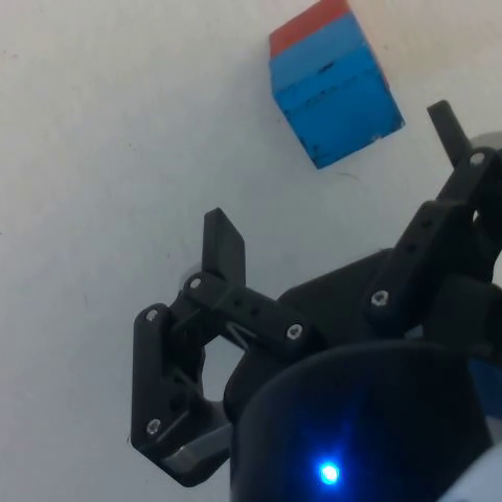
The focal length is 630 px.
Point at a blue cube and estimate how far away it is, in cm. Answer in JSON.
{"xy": [334, 90], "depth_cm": 30.5}
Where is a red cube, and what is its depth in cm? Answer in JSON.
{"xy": [306, 25], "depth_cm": 35.5}
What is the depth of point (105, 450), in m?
0.63
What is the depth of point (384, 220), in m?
0.47
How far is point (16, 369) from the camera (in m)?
0.56
